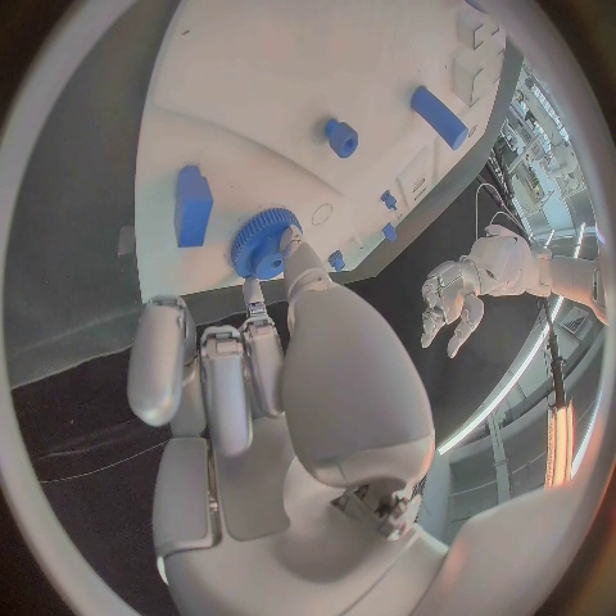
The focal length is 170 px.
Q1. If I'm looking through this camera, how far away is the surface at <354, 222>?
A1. 0.21 meters

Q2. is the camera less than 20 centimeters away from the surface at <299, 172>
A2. yes

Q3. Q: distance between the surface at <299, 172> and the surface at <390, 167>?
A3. 0.12 meters

